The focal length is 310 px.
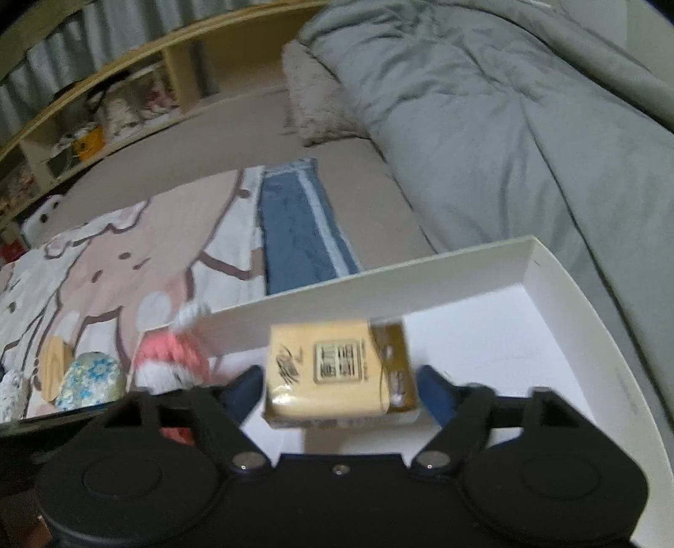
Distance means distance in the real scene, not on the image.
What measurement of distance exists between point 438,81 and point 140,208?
1.638 ft

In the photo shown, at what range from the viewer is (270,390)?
0.391ft

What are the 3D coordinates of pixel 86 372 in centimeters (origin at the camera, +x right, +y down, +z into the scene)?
(-24.2, 7.4, 21.2)

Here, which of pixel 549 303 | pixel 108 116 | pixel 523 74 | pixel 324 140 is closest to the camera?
pixel 549 303

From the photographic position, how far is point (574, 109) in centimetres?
20.6

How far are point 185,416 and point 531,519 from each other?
9.1 centimetres

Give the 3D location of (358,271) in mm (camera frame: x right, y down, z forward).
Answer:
(13, -21, 301)

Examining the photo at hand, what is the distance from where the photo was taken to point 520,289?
0.234 meters

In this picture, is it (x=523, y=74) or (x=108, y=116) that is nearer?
(x=523, y=74)

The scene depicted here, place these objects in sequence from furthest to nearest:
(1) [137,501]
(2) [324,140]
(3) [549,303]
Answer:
(2) [324,140], (3) [549,303], (1) [137,501]

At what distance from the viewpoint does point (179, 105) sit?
759 millimetres

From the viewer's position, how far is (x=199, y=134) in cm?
66.9

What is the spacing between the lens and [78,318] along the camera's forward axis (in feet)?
0.964

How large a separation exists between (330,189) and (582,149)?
328 millimetres

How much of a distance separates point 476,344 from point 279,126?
641 mm

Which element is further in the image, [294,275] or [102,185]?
[102,185]

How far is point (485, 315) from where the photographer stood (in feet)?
0.743

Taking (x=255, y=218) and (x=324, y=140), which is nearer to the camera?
(x=255, y=218)

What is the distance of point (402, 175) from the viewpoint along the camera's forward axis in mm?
358

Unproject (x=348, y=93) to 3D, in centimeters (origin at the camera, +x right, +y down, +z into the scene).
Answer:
(0.6, -33.8, 45.5)

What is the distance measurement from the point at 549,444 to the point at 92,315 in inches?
16.87

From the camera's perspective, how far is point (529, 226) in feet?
0.712

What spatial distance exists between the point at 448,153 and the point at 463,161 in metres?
0.023
